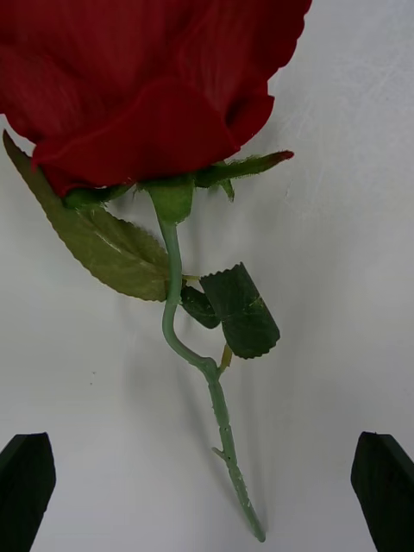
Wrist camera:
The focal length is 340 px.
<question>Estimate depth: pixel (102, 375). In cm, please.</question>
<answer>17.6 centimetres</answer>
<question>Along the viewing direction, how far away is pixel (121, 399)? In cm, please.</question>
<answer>18.2 centimetres</answer>
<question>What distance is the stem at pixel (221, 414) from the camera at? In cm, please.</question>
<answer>18.5 centimetres</answer>
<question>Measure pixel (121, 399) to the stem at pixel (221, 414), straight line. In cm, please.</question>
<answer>5.5 centimetres</answer>
